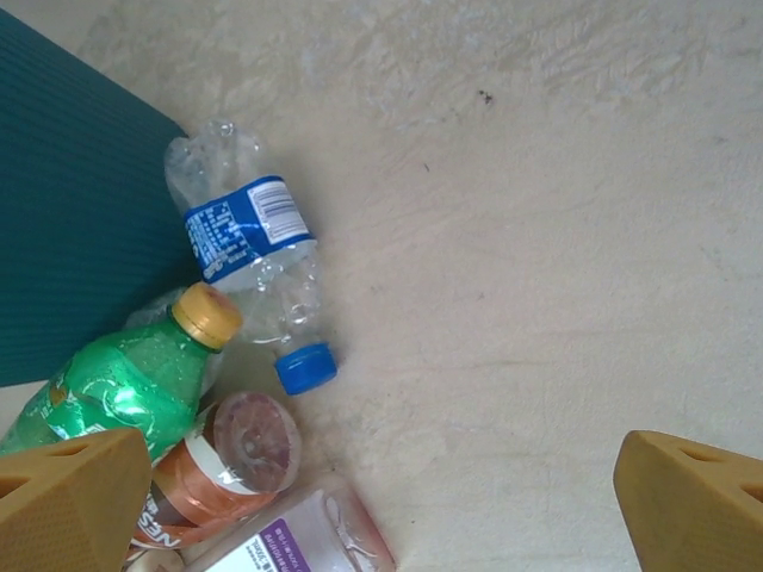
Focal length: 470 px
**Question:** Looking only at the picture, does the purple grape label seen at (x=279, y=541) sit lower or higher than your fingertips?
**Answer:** lower

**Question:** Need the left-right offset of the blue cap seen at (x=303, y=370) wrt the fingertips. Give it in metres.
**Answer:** left by 0.04 metres

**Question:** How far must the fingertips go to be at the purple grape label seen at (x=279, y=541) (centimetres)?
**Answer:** approximately 17 centimetres

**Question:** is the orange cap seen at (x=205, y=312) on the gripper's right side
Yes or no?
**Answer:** no

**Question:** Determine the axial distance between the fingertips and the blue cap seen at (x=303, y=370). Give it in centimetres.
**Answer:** approximately 13 centimetres

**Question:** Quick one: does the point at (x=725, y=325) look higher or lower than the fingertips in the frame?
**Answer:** higher

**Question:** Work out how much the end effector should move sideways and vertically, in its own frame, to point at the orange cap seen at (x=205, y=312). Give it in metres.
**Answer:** left by 0.08 metres / down by 0.03 metres

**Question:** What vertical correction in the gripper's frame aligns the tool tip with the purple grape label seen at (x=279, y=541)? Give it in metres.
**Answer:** down by 0.14 metres

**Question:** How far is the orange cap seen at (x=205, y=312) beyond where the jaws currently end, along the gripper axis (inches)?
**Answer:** approximately 4 inches

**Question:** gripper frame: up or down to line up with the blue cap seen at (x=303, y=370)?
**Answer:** down

